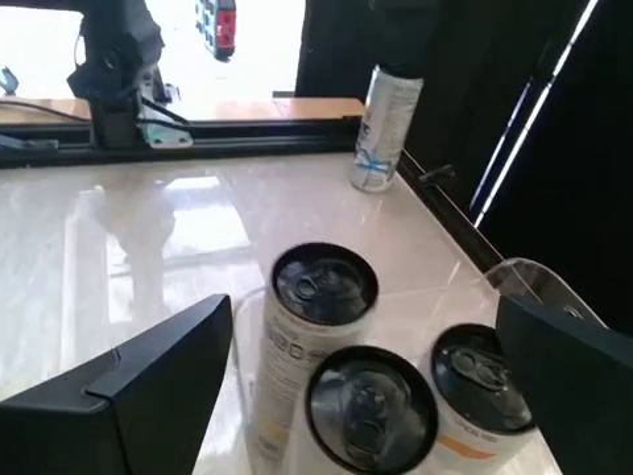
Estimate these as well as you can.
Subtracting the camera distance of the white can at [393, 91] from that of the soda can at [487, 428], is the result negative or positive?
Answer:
negative
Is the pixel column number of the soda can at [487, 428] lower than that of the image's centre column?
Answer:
no
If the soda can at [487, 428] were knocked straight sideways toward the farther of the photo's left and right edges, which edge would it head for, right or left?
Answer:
left
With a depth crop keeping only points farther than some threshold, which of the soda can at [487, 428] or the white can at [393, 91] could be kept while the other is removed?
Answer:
the white can
